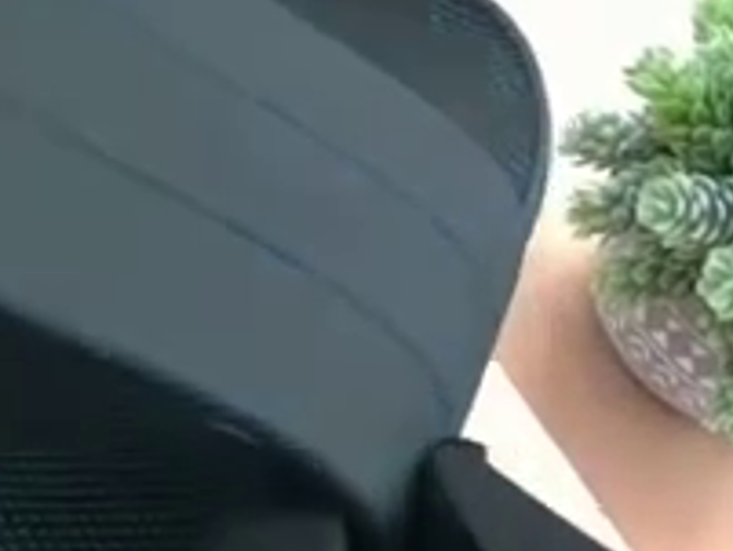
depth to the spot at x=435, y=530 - 3.6 in
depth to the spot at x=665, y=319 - 13.5 in
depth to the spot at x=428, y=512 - 3.7 in
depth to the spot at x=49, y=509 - 4.2 in
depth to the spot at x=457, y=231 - 5.0 in
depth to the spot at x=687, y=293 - 12.8 in
